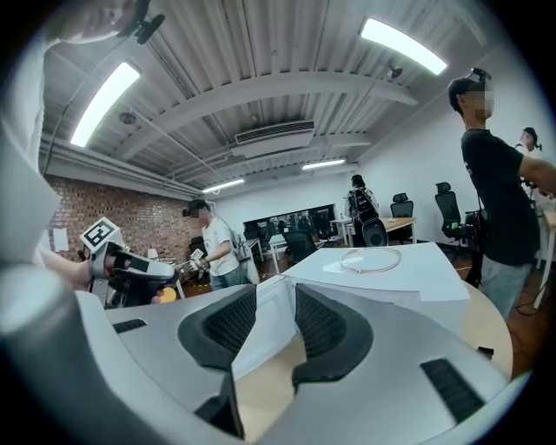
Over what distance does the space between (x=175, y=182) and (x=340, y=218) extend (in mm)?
4990

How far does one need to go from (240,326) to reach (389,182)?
377.8 cm

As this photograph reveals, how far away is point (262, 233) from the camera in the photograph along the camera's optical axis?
4389 millimetres

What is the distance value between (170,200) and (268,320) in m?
4.289

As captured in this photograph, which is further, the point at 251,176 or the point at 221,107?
the point at 251,176

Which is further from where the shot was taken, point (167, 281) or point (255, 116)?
point (255, 116)

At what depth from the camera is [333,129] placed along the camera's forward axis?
2557 mm

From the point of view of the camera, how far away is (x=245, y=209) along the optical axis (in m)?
4.408

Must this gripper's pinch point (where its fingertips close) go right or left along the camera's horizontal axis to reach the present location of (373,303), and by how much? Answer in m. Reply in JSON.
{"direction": "right", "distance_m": 0.204}

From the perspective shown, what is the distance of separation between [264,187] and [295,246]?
9.390 feet

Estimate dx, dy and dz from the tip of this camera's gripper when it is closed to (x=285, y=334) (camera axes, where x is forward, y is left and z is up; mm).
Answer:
(244, -32, -315)

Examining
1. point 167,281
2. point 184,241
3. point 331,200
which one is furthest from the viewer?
point 331,200

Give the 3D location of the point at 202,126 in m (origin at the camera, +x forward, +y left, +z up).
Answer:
(1.793, 1.293, 1.641)

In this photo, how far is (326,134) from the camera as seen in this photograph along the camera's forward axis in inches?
108.32

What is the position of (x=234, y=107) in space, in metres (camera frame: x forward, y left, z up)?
(1.610, 0.681, 1.781)

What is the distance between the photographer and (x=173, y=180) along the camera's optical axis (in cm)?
266.5

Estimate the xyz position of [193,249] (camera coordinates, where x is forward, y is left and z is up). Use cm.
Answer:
(346.2, 250.6, -84.6)

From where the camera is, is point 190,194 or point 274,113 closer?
point 274,113

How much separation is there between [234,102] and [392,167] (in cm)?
334.9

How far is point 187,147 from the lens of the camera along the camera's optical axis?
2.165 metres

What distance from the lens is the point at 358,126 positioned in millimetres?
2447

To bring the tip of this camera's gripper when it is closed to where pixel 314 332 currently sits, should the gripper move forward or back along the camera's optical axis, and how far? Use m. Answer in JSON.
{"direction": "back", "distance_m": 0.034}

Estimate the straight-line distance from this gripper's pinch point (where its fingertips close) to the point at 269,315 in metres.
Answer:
0.315

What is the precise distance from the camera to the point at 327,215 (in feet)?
13.862

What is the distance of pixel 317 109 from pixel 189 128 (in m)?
2.278

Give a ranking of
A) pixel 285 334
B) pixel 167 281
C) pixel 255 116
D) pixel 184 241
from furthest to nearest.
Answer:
pixel 184 241 > pixel 255 116 > pixel 285 334 > pixel 167 281

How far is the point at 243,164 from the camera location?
10.139 feet
